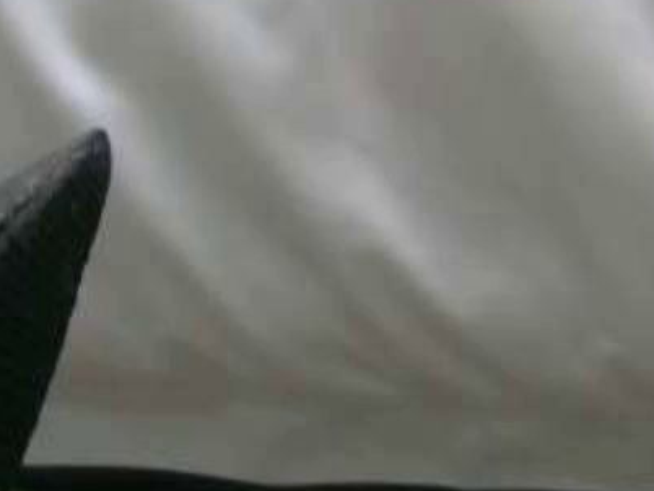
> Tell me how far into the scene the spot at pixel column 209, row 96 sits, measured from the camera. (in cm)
It's 24.6 centimetres away.
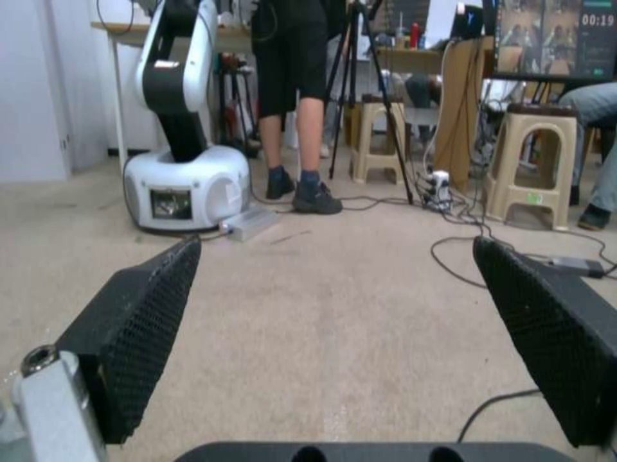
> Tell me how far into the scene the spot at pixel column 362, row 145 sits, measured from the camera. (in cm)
It's 168.2 centimetres away.
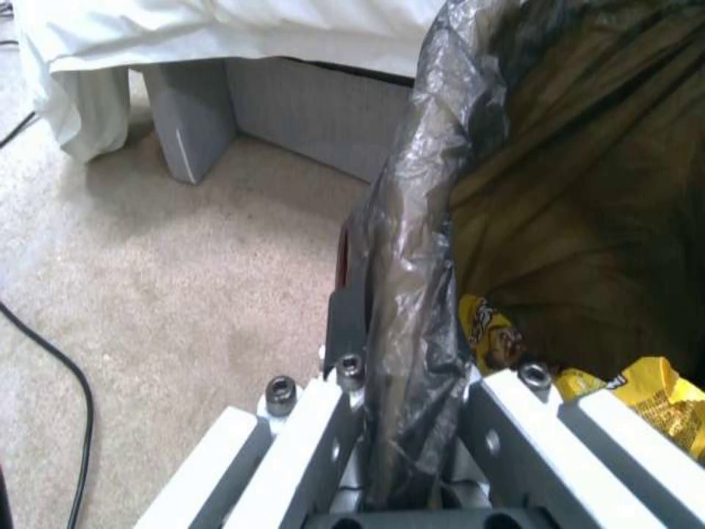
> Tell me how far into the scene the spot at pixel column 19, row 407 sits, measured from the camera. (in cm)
It's 40.8 centimetres away.
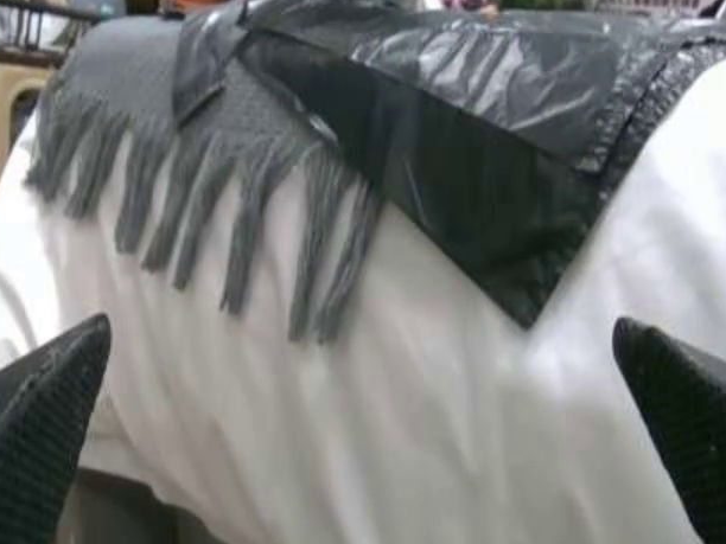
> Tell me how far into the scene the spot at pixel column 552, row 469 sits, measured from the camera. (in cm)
It's 24.9 centimetres away.
